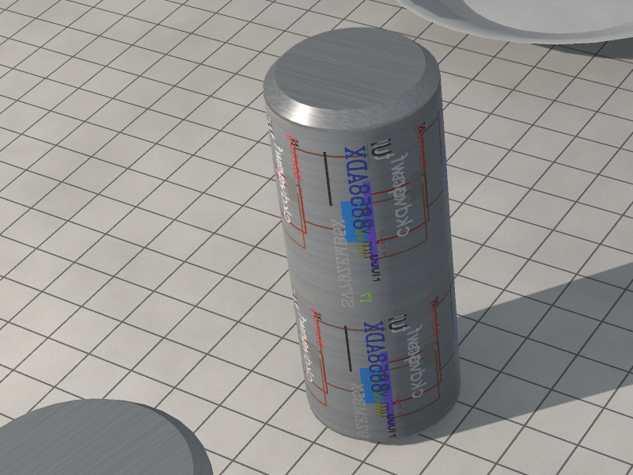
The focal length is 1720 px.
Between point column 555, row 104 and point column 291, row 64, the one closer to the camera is point column 291, row 64.
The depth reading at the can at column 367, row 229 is 514 millimeters.
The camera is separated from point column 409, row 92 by 497 millimeters.
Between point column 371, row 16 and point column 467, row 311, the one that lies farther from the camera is point column 371, row 16.
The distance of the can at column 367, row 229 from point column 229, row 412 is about 111 millimeters.
